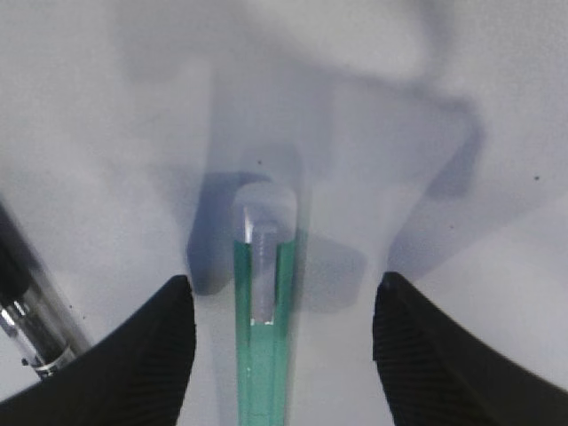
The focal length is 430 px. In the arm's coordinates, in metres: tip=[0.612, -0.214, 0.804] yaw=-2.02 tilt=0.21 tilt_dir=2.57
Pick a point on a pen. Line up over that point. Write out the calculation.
Pen: at (264, 208)
Spot straight below the gripper: (281, 287)
Offset right in the image ~ -0.004 m
Offset up in the image ~ 0.029 m
Image right, in the arm's axes = (cos(yaw), sin(yaw)) = (cos(-2.02), sin(-2.02)) = (-0.434, -0.901)
Image up, in the arm's axes = (-sin(yaw), cos(yaw)) = (0.901, -0.434)
Move = offset right * image right + offset up * image up = -0.004 * (-0.434, -0.901) + 0.029 * (0.901, -0.434) = (0.028, -0.009) m
Target = tip + move = (0.612, -0.214) + (0.028, -0.009) = (0.640, -0.223) m
Length of the move = sqrt(0.028**2 + (-0.009)**2) = 0.029 m
Already lined up (within 0.02 m)? 0.029 >= 0.02, so no
